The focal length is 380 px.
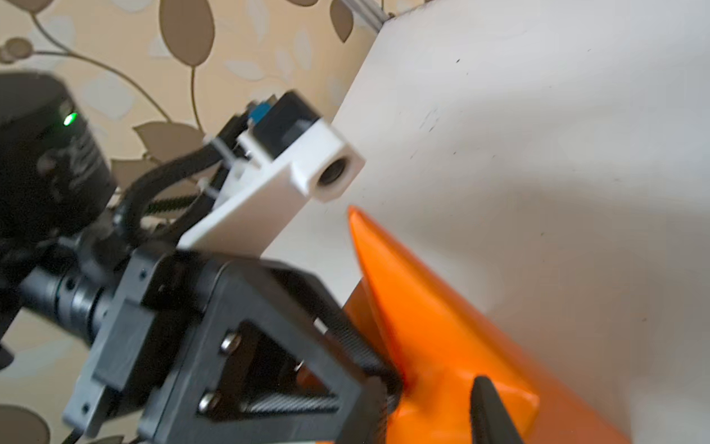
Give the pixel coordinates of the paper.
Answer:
(564, 437)

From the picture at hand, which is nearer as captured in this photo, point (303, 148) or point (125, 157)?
point (303, 148)

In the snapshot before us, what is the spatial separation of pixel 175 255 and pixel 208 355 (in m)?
0.041

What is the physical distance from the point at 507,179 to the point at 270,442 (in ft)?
0.899

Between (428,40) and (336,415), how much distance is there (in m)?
0.606

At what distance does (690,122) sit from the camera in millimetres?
227

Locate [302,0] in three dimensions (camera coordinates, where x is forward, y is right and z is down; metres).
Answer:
(0.764, -0.101, -0.425)

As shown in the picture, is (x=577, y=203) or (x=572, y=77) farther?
(x=572, y=77)

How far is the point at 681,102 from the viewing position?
23.5cm

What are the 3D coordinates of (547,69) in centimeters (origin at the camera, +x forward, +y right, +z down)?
(35.7, 20.4, -15.1)

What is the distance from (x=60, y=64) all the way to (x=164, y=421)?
2.067 feet

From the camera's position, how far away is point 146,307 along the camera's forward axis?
171mm

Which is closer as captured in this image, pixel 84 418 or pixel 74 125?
pixel 84 418

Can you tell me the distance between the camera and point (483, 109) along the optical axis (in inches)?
16.13

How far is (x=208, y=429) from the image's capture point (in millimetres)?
174

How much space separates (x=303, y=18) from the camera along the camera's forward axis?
769mm

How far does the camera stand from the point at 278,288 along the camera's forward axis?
0.582 feet

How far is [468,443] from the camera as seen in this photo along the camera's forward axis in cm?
14.0
